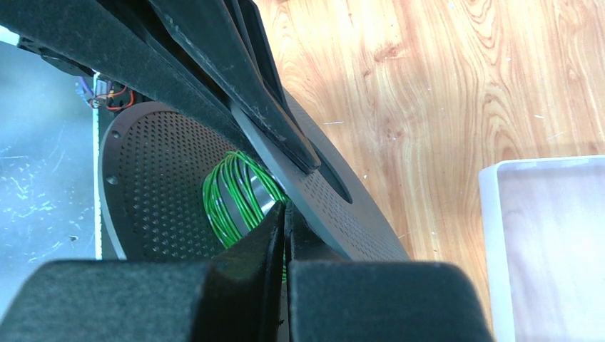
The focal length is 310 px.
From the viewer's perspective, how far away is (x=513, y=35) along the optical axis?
0.306m

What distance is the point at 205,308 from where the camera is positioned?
3.4 cm

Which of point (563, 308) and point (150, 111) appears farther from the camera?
point (563, 308)

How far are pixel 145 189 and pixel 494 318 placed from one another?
0.311 metres

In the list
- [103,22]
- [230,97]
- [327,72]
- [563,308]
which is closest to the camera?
[103,22]

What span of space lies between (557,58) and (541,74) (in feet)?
0.066

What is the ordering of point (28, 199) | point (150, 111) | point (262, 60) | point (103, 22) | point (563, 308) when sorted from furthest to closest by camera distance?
point (28, 199), point (563, 308), point (150, 111), point (262, 60), point (103, 22)

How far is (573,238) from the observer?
274 millimetres

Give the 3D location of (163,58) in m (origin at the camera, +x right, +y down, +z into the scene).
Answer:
(-0.038, -0.031, 0.085)

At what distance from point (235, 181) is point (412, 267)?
0.134 metres

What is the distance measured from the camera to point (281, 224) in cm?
11.5

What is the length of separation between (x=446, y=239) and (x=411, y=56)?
197mm

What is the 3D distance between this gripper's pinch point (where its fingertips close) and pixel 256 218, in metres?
0.018

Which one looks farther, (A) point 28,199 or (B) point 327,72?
(A) point 28,199

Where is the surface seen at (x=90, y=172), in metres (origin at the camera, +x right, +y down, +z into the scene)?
(-0.312, 0.004, 0.453)

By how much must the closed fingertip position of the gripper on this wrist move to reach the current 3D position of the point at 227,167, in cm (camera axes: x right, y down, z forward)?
(-3.3, -2.0, 1.6)

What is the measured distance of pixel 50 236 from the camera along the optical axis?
465 millimetres

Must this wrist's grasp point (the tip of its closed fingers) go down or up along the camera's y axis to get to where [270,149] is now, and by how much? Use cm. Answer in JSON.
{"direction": "up", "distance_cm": 2.6}

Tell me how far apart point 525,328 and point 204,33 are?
35.5 centimetres

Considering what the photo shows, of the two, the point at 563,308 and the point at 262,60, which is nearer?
the point at 262,60

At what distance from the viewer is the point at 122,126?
14.5 cm

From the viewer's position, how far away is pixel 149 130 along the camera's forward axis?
0.521ft

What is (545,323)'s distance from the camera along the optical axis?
274mm

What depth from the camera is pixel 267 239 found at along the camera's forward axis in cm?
9.7

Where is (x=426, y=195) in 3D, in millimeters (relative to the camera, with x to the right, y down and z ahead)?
(131, 27, 316)

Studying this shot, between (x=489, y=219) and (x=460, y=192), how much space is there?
40 millimetres

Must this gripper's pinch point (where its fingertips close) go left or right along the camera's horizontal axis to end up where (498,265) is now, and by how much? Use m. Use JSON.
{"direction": "right", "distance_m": 0.175}
